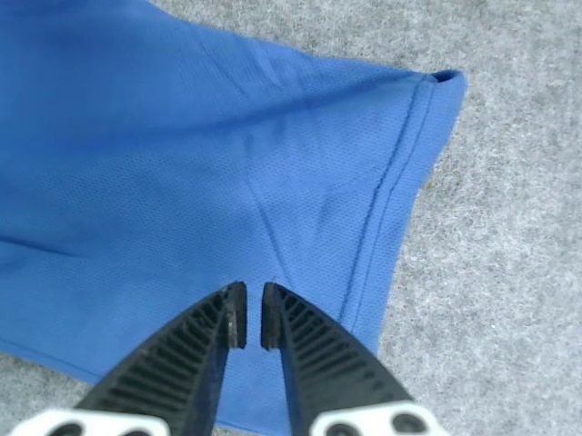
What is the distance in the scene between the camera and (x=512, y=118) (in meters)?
0.19

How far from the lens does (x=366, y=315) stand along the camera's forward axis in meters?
0.18

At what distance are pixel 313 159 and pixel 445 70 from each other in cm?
7.2

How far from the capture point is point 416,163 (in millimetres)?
182

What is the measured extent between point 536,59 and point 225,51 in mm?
140

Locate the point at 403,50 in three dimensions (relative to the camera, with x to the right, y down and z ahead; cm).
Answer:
(5.4, -7.4, 18.8)

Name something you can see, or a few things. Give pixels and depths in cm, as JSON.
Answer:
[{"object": "stitched hem", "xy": [394, 183], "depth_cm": 18.2}]

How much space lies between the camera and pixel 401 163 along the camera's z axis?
18.1 centimetres

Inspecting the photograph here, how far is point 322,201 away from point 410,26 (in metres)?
0.09

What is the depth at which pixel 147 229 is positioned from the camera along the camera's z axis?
0.18 m

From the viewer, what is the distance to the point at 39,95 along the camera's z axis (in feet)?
0.58

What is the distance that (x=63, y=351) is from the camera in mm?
173

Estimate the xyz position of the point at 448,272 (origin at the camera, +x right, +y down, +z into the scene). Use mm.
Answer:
(73, 26, 183)

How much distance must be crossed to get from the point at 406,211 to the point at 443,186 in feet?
0.07

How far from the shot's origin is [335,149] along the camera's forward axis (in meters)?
0.18
